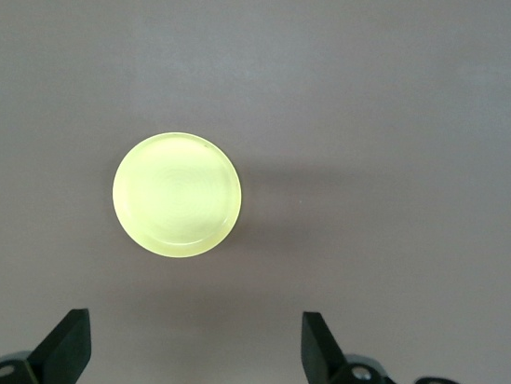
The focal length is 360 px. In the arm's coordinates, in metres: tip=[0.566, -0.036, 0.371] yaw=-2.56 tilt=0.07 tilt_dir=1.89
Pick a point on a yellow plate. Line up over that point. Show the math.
Yellow plate: at (176, 184)
Where the gripper would land: (217, 182)
Offset right in the picture ~ -0.061 m
Offset up in the picture ~ -0.003 m
Picture right, in the arm's axes = (cos(yaw), sin(yaw)) = (cos(-2.56), sin(-2.56)) = (-0.836, -0.549)
Picture up, in the arm's axes = (-sin(yaw), cos(yaw)) = (0.549, -0.836)
Move = offset right * picture right + offset up * picture up = -0.061 * (-0.836, -0.549) + (-0.003) * (0.549, -0.836) = (0.049, 0.036) m
New position = tip + move = (0.566, -0.036) + (0.049, 0.036) = (0.615, 0.000) m
Length of the move = sqrt(0.049**2 + 0.036**2) = 0.061 m
Lined up to begin with (within 0.02 m)? 0.061 >= 0.02, so no
